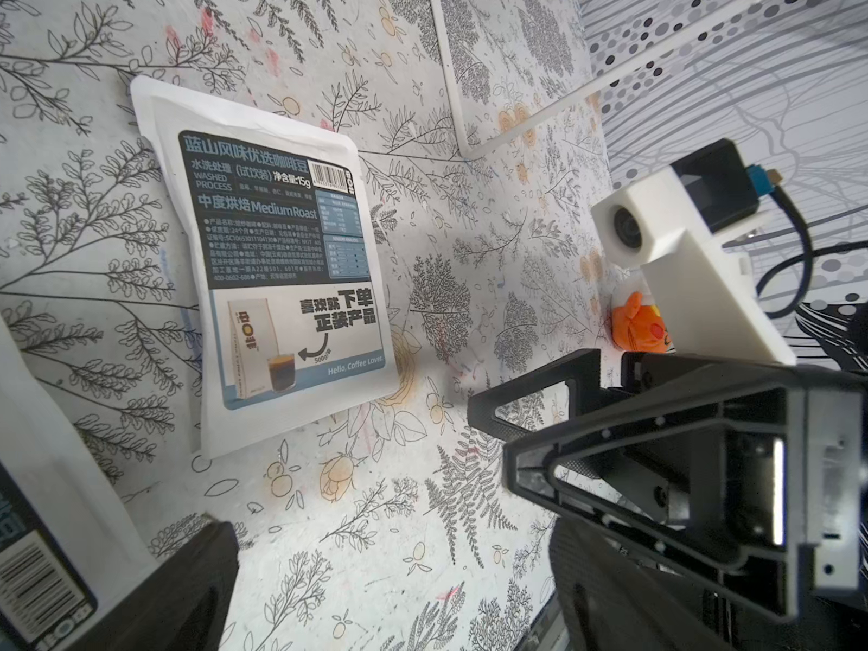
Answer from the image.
What is the current distance between the fingertips and the small orange toy at (x=640, y=326)? A rough figure will do.

17 inches

